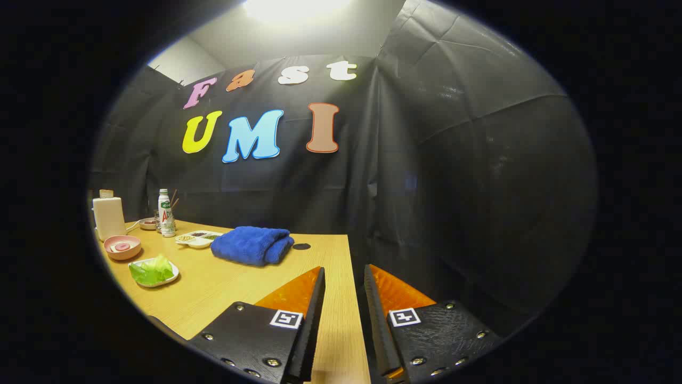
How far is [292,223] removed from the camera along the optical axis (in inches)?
25.09

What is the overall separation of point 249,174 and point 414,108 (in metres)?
0.71

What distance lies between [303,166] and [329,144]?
0.14 meters

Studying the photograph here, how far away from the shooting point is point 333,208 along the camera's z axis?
24.69 inches

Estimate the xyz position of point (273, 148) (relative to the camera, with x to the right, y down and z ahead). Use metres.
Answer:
(-0.281, -0.229, 0.619)

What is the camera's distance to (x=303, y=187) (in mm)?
633

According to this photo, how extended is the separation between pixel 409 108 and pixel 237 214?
2.756 ft

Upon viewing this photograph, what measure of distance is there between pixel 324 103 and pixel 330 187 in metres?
0.40

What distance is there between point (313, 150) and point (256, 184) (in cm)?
27.0

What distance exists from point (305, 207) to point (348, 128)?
1.266ft

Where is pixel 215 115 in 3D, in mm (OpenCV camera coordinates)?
(-658, -486, 598)

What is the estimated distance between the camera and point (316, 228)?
2.082 feet

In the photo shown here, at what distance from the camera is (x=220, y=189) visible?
0.61 m

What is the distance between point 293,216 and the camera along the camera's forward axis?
0.64 meters

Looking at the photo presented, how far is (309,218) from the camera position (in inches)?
25.11

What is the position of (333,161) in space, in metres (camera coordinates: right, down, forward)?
(-0.044, -0.159, 0.630)

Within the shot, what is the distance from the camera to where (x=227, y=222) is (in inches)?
24.53

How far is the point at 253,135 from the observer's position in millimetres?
615
